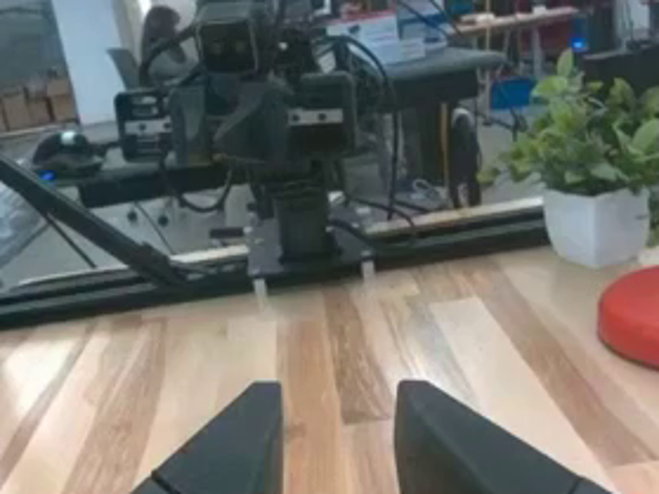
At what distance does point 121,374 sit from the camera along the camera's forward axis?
61.5 centimetres

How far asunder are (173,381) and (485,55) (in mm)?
930

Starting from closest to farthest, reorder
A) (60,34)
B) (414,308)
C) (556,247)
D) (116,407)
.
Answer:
(116,407), (414,308), (556,247), (60,34)

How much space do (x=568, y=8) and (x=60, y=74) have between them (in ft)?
9.054

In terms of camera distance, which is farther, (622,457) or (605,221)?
(605,221)

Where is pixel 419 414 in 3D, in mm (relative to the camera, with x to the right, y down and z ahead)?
(11, 21, 95)

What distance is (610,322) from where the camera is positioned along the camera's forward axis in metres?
0.543

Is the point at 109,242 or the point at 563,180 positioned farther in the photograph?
the point at 109,242

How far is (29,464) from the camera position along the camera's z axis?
49.4cm

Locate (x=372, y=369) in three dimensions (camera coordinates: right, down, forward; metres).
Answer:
(0.030, 0.089, 0.558)

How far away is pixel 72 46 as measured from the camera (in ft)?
13.676

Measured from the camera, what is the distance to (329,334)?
0.631 meters

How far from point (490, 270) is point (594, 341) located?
178mm

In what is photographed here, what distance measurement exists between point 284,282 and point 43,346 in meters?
0.238

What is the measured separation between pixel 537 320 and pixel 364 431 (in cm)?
19.2

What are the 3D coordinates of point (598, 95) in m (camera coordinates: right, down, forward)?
(0.228, -0.128, 0.681)

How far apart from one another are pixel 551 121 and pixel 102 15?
12.925ft

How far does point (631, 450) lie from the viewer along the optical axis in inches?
16.76

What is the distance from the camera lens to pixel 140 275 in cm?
79.4

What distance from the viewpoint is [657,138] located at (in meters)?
0.650

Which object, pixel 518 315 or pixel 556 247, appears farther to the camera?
pixel 556 247

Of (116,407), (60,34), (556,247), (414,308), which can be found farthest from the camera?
(60,34)

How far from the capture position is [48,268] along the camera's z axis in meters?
0.922
